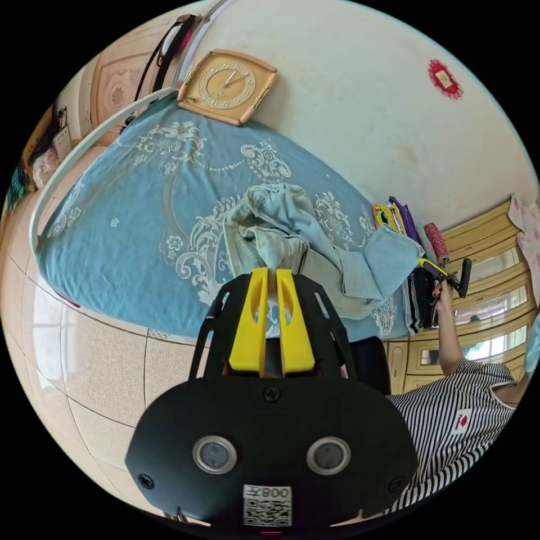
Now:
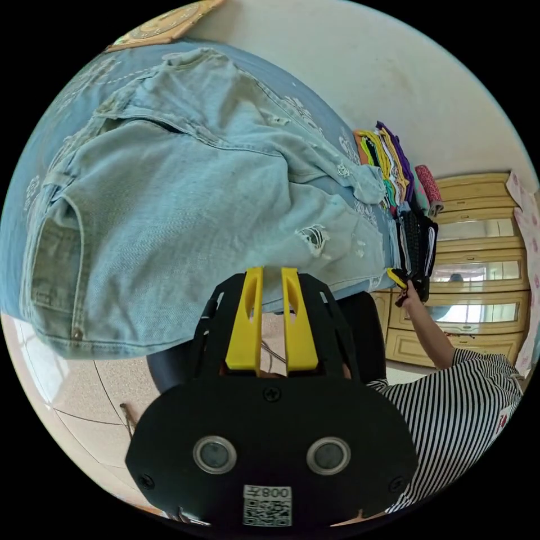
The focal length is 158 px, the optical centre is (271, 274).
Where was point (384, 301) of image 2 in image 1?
[402, 350]
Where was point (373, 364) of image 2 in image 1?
[380, 388]
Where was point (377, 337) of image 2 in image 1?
[383, 365]
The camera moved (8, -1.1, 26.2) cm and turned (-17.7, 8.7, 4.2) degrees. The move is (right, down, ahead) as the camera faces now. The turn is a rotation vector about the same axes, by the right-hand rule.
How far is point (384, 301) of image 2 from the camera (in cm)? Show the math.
Same point in image 1: (402, 350)
Lens distortion: too large to triangulate
Estimated depth: about 152.0 cm
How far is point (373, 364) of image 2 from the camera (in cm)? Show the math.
Same point in image 1: (380, 388)
Lens distortion: too large to triangulate
Estimated depth: about 40.1 cm
